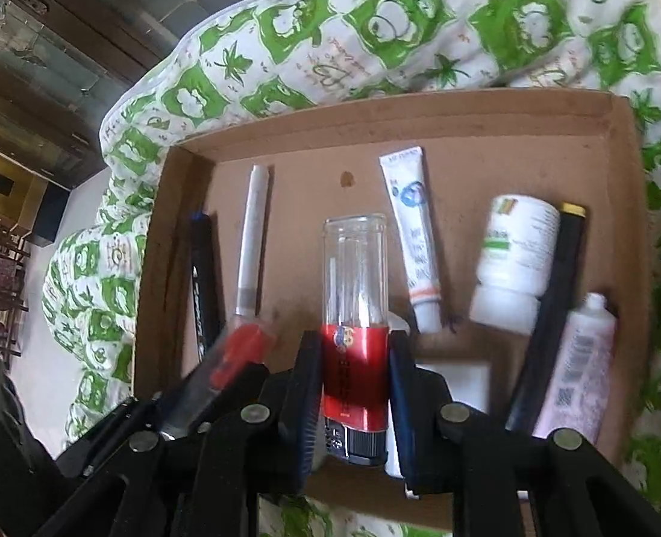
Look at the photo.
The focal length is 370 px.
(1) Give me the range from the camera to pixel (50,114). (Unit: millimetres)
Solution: ~1375 mm
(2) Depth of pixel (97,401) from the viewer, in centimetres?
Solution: ~27.5 cm
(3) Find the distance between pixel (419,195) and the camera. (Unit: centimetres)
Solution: ~19.0 cm
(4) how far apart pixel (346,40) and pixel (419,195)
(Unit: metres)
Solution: ~0.089 m
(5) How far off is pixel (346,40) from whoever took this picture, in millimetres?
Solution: ~148 mm
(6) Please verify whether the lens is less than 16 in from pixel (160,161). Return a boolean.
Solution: True
